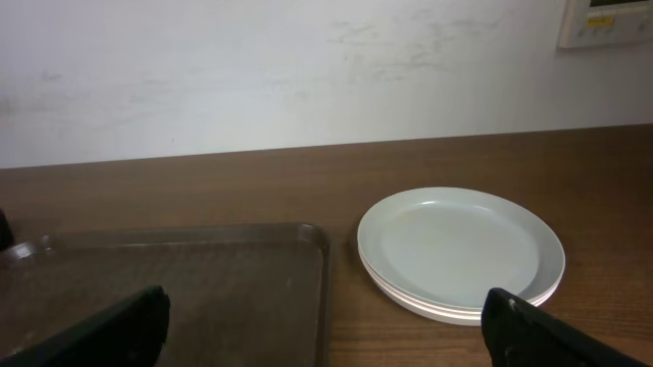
**Which direction, left or right, aligns the end effector with the brown tray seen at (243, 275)?**
left

**Is the gripper going to be short of the brown tray even after moving 30 cm in the direction it points?**
No.

